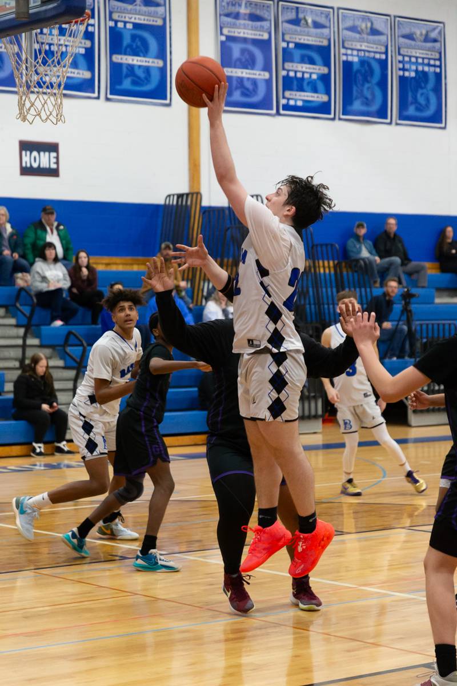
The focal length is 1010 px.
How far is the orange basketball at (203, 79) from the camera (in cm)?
455.5
